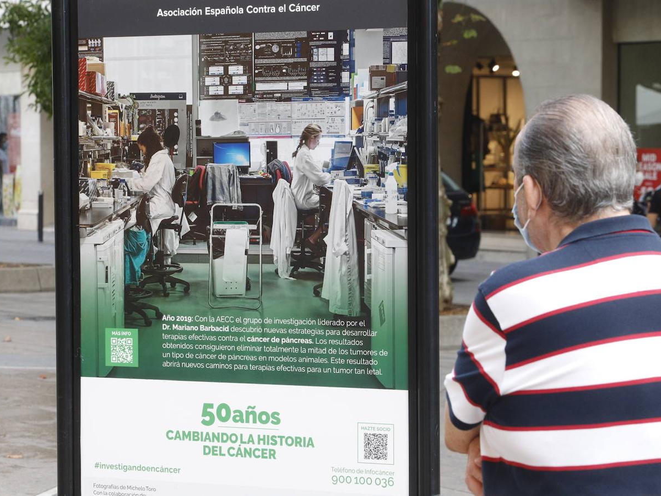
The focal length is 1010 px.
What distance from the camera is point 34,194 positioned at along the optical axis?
997 inches

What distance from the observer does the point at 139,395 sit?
349 cm

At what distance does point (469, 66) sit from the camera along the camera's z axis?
2020cm

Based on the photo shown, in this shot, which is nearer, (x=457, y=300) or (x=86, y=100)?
(x=86, y=100)

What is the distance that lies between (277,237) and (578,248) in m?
1.53

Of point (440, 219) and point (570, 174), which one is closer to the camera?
point (570, 174)

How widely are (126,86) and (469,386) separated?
6.43ft

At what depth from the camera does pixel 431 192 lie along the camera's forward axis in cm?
323

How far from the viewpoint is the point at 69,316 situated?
3541 millimetres

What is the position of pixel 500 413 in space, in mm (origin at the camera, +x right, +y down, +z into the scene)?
(345, 335, 2038)

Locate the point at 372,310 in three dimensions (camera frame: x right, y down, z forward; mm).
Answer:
(138, 204, 3294)

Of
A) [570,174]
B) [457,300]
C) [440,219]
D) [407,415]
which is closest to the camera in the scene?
[570,174]

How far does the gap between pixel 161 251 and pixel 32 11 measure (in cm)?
1199

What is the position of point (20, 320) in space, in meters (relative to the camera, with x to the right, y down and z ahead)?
(-3.46, 0.81, 11.29)

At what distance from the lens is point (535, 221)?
2139 millimetres

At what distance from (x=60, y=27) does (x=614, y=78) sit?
46.5 feet

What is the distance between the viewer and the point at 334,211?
3.33 m

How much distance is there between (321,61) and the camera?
11.0ft

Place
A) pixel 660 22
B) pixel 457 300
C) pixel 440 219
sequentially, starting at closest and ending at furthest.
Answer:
pixel 440 219, pixel 457 300, pixel 660 22

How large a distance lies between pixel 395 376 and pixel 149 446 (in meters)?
0.89

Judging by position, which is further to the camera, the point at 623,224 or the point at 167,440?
the point at 167,440

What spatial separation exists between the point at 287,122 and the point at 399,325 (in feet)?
2.56

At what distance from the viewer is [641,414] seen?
1.93m
